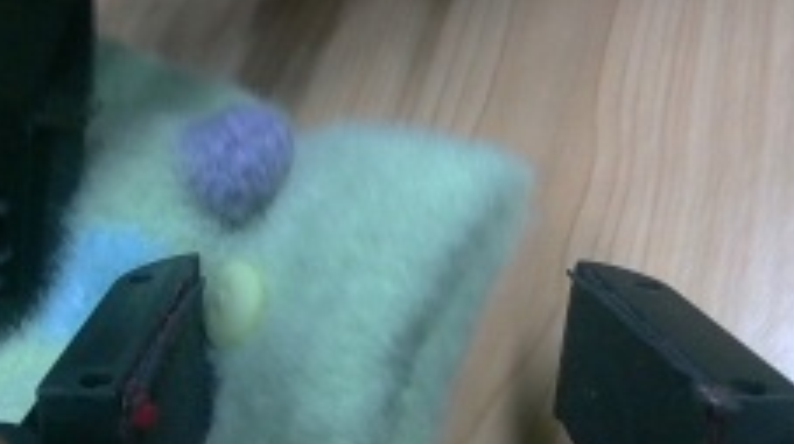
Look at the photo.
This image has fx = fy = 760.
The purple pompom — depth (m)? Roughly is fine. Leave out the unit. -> 0.10
